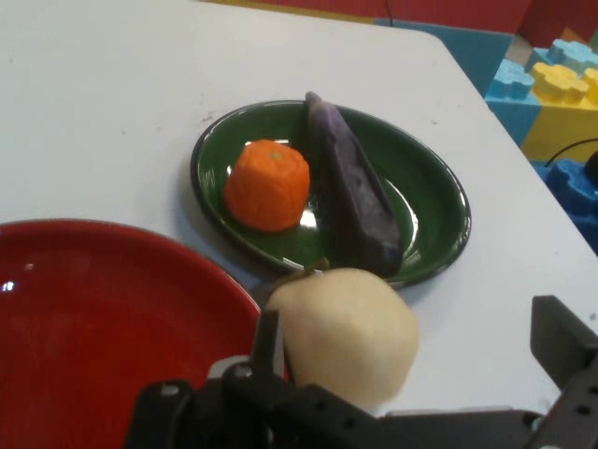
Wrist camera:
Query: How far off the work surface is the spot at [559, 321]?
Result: 19 cm.
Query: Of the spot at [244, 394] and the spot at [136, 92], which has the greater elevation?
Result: The spot at [244, 394].
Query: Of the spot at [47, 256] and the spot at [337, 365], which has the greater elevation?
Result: The spot at [337, 365].
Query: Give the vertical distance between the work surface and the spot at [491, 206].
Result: 0 cm.
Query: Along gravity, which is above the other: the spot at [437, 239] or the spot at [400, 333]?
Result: The spot at [400, 333].
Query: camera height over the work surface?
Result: 30 cm.
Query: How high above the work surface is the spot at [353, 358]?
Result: 5 cm.
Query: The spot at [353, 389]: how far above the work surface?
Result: 3 cm.
